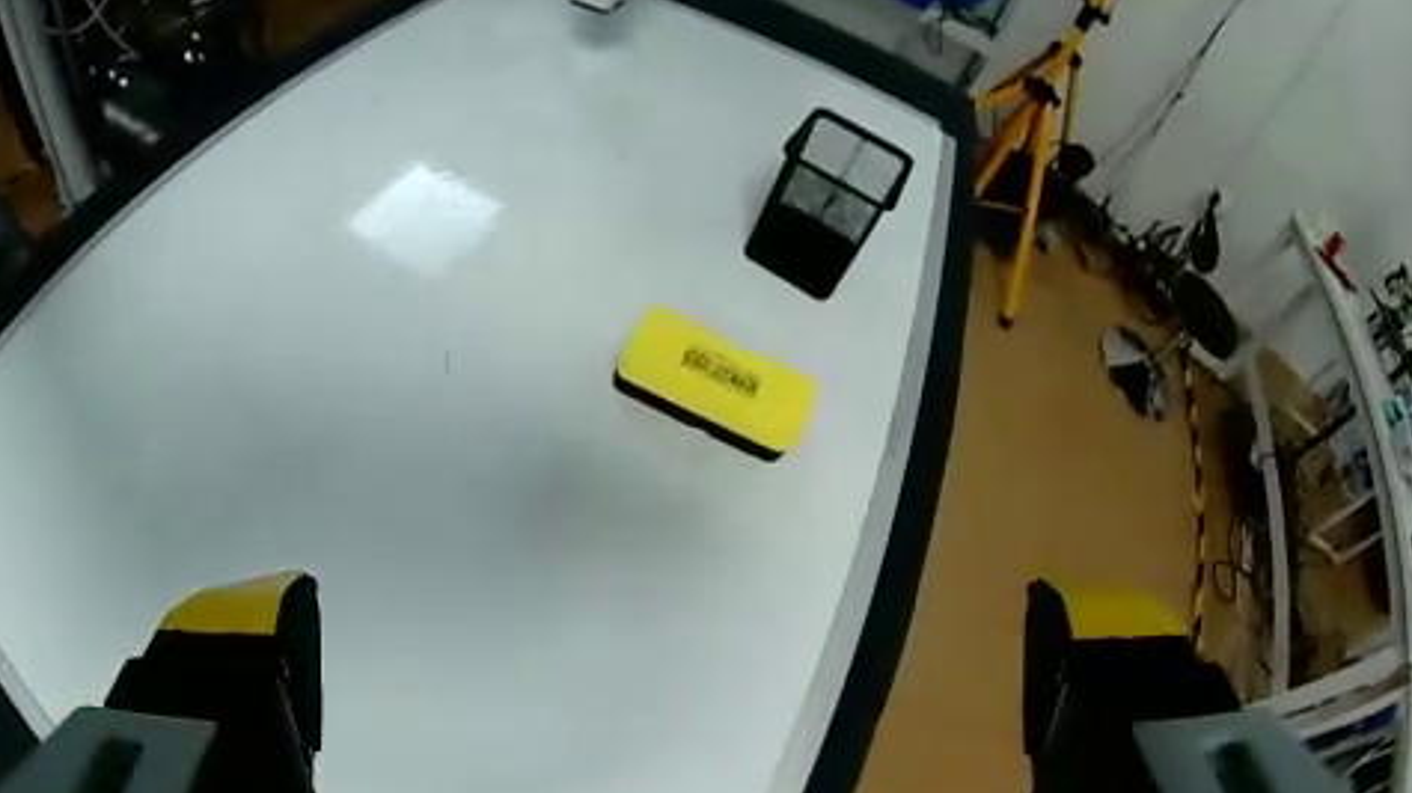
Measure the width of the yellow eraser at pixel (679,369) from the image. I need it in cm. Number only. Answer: 5.2
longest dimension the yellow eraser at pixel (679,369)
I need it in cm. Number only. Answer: 10.9
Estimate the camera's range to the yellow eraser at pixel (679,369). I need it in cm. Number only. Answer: 34.5
